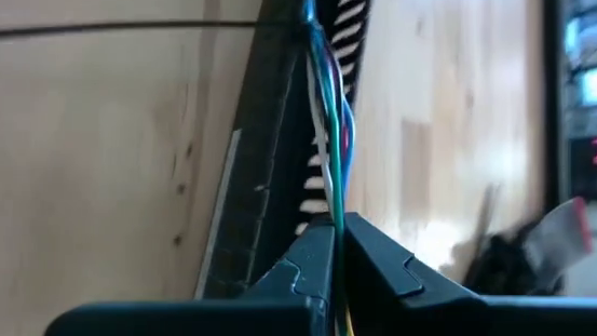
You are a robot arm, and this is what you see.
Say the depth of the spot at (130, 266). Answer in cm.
Around 17.0 cm
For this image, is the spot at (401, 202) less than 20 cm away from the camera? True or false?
False
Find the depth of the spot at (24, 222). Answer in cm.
Around 14.7 cm
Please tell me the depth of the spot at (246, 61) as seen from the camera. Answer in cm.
Around 21.2 cm
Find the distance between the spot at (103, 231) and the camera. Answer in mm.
Around 164 mm
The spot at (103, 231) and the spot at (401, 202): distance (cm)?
Around 21.8 cm
